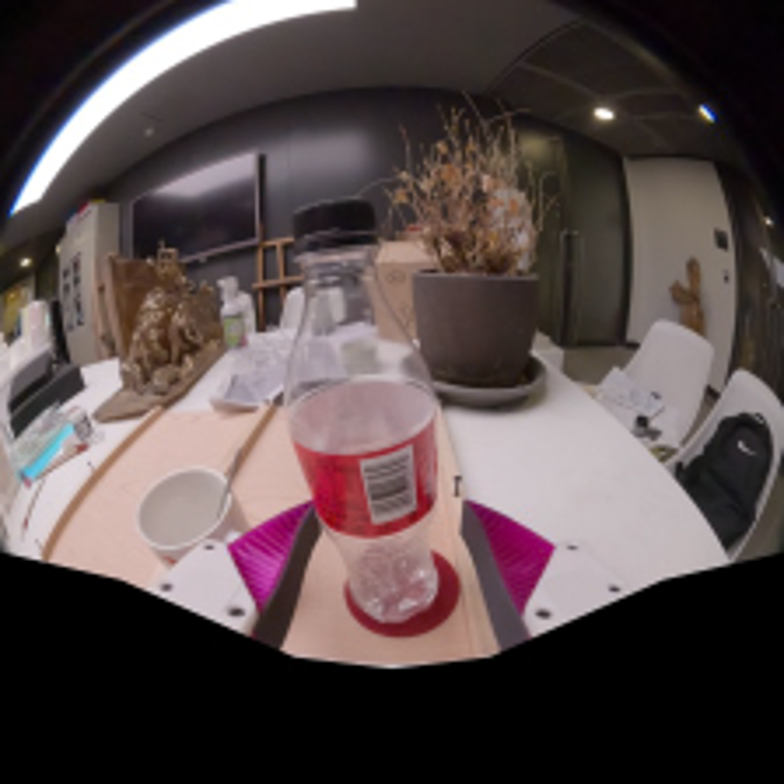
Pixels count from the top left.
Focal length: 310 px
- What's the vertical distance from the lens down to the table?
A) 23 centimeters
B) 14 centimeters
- A) 23 centimeters
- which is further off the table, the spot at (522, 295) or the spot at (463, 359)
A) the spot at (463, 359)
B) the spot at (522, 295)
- B) the spot at (522, 295)
